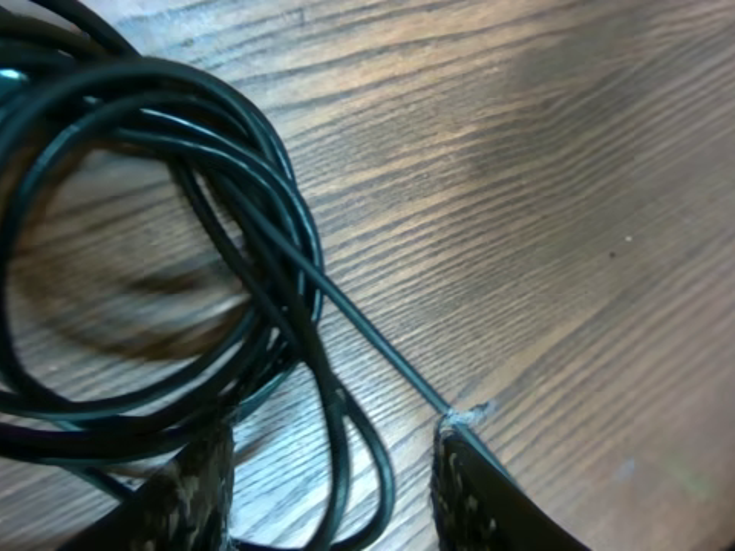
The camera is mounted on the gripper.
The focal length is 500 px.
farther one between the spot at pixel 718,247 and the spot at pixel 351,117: the spot at pixel 718,247
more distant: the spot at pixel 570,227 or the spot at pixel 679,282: the spot at pixel 679,282
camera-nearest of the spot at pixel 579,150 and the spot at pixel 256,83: the spot at pixel 256,83
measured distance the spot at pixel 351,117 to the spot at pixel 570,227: 103 millimetres
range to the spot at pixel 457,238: 183 millimetres
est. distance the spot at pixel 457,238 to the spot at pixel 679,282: 127 millimetres
